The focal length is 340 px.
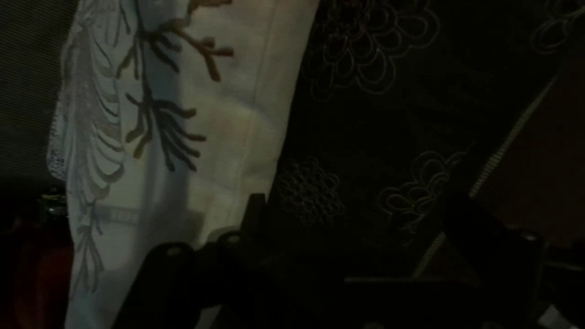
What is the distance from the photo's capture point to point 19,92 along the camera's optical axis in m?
0.599

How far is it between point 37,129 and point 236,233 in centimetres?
69.5

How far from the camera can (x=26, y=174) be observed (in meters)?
0.652

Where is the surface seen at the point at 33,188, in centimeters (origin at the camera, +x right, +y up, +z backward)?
(-51.8, -4.3, -66.3)

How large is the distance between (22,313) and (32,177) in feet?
0.830

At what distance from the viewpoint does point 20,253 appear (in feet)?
2.128

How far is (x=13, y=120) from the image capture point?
0.613 m

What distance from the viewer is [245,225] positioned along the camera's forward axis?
127 mm

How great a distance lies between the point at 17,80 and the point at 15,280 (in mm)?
372

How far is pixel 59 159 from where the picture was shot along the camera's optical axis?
0.543m

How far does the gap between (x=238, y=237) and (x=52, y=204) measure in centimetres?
71.7

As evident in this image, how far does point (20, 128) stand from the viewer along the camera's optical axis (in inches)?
24.44

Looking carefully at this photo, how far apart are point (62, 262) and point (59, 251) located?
0.074 feet

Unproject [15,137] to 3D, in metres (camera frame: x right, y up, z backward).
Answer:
(-0.519, 0.054, -0.625)

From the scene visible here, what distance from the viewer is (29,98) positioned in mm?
607

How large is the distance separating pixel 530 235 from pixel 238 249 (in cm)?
10.0

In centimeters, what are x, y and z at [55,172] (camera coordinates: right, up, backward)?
(-40.1, -0.9, -56.3)

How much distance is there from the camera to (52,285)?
628mm
